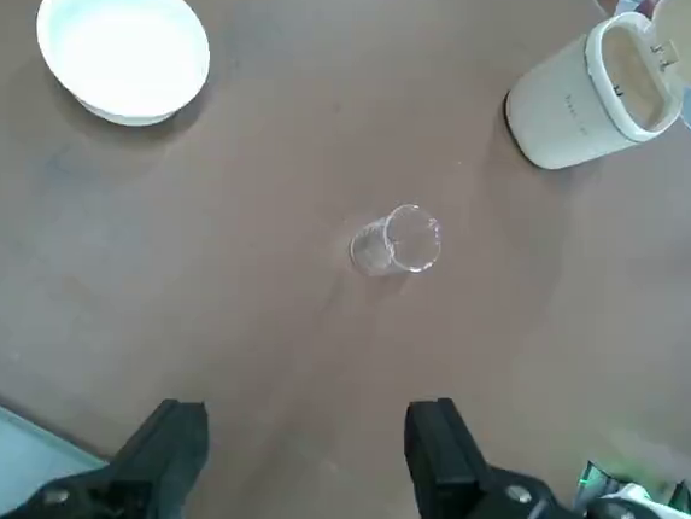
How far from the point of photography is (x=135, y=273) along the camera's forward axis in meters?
0.368

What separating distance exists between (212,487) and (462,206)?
0.376 meters

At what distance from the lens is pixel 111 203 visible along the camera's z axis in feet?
1.208

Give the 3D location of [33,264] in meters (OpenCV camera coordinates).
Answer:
(-0.230, 0.004, 0.338)

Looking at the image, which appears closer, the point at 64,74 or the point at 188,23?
the point at 64,74

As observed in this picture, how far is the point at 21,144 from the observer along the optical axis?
13.63 inches

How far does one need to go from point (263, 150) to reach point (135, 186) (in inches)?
4.63

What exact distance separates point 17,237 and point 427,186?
37.9 centimetres

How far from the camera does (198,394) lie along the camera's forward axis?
14.79 inches

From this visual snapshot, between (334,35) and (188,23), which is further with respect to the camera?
(334,35)

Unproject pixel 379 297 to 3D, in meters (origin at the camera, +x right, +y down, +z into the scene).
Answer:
(0.033, 0.038, 0.464)

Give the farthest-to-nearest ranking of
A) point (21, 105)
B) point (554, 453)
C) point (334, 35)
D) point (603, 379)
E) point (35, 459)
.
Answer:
point (603, 379), point (554, 453), point (334, 35), point (21, 105), point (35, 459)

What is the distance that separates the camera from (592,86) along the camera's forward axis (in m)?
0.469

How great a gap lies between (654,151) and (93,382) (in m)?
0.807

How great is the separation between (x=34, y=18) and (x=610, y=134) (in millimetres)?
540

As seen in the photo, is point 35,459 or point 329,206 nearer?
point 35,459

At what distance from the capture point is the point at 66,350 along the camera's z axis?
1.113ft

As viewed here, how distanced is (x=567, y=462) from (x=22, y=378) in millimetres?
557

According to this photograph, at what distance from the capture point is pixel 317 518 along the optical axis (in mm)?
403

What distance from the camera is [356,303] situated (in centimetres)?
45.2

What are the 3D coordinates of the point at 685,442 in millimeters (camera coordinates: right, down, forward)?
(472, 254, 646)

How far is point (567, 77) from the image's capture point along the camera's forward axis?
0.491 meters

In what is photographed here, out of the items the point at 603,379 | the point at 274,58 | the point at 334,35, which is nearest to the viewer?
the point at 274,58
